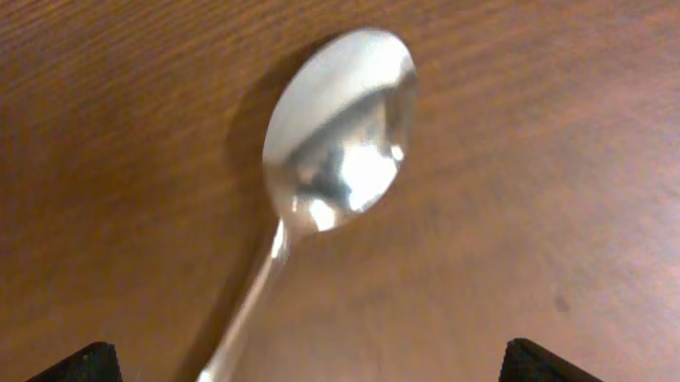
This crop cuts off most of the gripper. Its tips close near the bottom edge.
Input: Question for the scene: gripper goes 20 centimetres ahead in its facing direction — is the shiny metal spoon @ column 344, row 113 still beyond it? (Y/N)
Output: N
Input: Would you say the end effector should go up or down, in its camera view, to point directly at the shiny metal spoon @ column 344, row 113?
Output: up
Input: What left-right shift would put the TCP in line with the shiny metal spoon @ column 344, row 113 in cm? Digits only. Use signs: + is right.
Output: 1.0
